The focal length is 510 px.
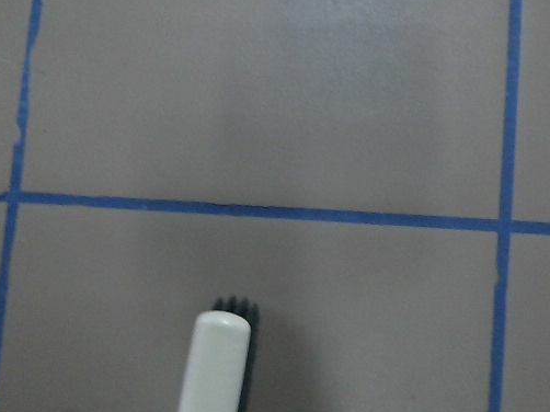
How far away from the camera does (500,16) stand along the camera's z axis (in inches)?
15.70

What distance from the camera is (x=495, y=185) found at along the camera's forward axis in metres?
0.39

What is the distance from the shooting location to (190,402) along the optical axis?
35.3 centimetres

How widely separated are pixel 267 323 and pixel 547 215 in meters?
0.24

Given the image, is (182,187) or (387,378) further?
(182,187)

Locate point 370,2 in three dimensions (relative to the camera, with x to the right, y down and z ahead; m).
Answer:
(0.079, -0.167, 0.411)

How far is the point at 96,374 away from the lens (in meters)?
0.42

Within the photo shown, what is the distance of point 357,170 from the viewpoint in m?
0.40

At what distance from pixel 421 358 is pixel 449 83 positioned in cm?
22.0

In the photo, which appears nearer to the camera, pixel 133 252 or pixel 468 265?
pixel 468 265

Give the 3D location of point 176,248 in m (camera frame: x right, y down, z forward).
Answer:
(-0.079, 0.034, 0.417)

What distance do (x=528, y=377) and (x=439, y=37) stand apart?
0.910 feet

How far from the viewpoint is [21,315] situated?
1.403 ft

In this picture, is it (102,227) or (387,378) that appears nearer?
(387,378)

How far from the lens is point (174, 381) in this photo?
1.347 feet

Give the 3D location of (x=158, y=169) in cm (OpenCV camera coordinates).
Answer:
(-9.5, -3.0, 42.2)

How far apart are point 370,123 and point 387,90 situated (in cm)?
3.0

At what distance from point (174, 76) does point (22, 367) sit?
26.8cm

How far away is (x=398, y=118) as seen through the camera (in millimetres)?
403

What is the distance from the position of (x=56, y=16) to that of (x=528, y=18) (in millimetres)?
391

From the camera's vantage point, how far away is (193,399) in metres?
0.35
